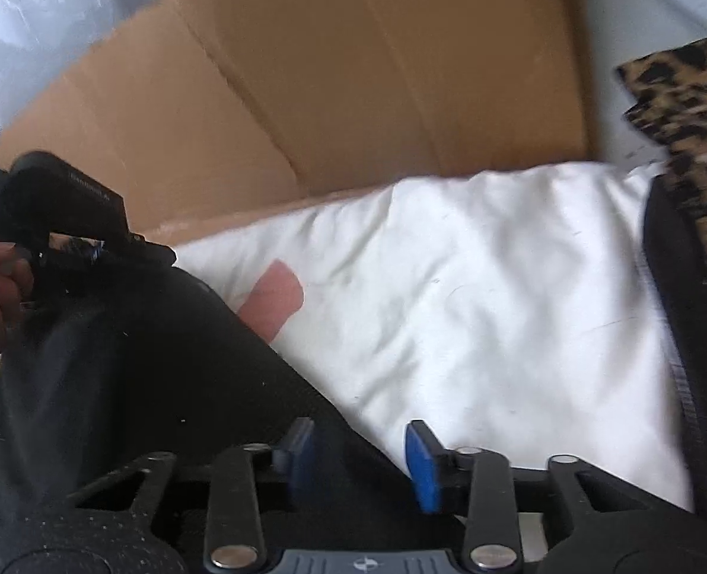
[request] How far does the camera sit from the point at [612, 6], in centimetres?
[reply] ~18 cm
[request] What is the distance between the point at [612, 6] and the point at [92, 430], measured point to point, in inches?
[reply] ~14 in
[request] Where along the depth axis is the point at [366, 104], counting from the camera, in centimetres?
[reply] ~28 cm
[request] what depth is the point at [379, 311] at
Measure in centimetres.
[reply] ~23 cm
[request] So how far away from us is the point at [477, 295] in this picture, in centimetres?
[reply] ~21 cm
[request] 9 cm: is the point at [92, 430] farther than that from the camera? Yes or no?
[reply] Yes
